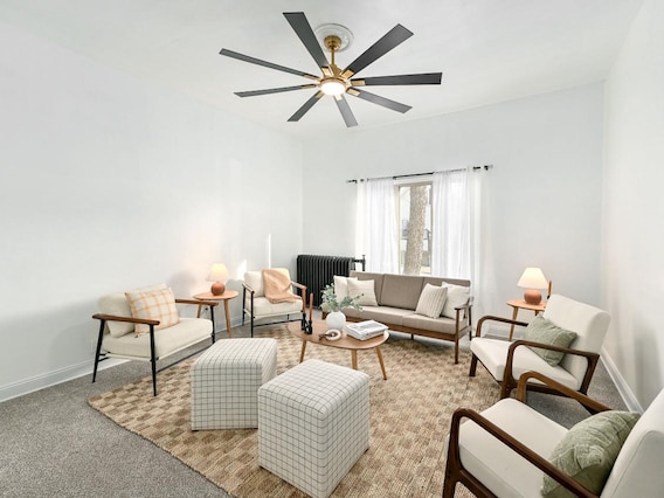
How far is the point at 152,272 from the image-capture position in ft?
12.5

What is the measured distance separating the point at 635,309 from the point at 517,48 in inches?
96.2

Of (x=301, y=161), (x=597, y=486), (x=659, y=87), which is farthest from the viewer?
(x=301, y=161)

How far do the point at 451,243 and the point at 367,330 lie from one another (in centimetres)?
217

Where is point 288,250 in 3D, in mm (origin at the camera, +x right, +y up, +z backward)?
(-754, -31, -5723)

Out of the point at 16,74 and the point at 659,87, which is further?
the point at 16,74

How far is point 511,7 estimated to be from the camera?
2.34m

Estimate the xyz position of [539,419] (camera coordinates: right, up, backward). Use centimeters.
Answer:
(108, -88, -164)

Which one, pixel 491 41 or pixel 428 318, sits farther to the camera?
pixel 428 318

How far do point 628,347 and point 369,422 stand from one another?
2.27 metres

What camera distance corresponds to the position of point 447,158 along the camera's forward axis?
454 centimetres

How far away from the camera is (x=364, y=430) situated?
1996mm

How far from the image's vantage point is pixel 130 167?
360 centimetres

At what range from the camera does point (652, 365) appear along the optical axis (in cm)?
210

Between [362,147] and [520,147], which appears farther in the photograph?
[362,147]

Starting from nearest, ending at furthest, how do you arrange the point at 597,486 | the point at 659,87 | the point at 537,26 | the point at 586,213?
the point at 597,486, the point at 659,87, the point at 537,26, the point at 586,213

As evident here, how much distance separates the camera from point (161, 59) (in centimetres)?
323

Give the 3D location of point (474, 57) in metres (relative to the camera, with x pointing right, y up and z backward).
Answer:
(1.36, 1.82, -3.04)

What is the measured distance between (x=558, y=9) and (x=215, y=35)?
8.89ft

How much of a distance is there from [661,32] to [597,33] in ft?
2.50

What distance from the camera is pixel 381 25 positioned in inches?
101

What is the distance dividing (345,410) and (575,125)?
4.08 meters

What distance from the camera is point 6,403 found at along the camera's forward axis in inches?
108
